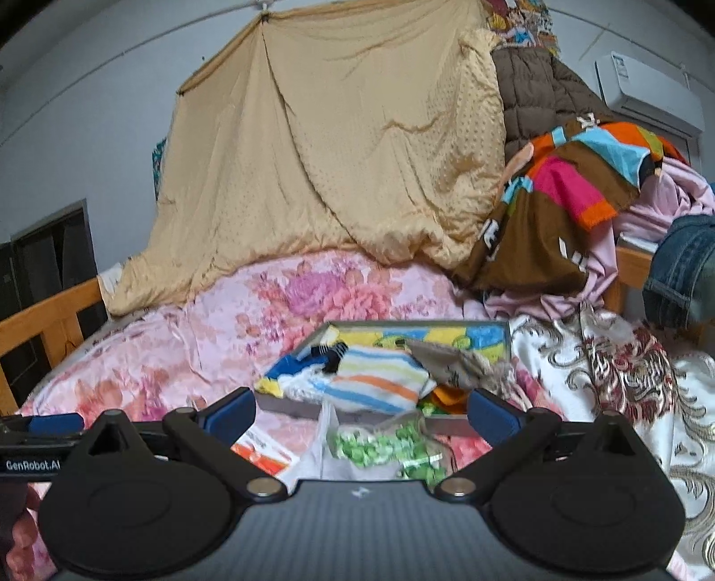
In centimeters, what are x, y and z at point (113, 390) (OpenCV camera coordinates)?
(-38.7, 12.3, 40.1)

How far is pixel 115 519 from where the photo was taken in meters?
0.036

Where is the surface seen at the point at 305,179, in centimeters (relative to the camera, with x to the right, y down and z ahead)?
(-16.6, -39.0, 92.2)

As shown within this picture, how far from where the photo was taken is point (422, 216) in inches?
29.67

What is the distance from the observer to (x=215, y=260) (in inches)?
32.60

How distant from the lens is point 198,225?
949 mm

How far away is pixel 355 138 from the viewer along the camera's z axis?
956 millimetres

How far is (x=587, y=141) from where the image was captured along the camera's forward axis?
17.71 inches

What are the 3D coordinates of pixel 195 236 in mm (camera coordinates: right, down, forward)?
(-516, -233, 927)

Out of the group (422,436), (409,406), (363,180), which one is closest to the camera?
(422,436)

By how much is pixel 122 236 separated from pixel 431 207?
4.418 feet

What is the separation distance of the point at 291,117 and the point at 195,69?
2.027ft

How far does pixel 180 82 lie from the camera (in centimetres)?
101.7

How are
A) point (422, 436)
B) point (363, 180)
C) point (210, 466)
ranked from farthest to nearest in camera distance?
1. point (363, 180)
2. point (422, 436)
3. point (210, 466)

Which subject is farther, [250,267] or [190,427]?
[250,267]

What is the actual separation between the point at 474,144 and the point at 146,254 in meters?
0.984

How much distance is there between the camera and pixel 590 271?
456mm

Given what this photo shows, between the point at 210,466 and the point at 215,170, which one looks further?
the point at 215,170

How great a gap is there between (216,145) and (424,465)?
46.82 inches

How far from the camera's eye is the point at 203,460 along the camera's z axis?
2.48 inches

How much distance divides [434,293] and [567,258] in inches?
12.04

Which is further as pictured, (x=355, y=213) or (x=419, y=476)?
(x=355, y=213)

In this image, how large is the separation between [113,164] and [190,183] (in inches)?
24.23
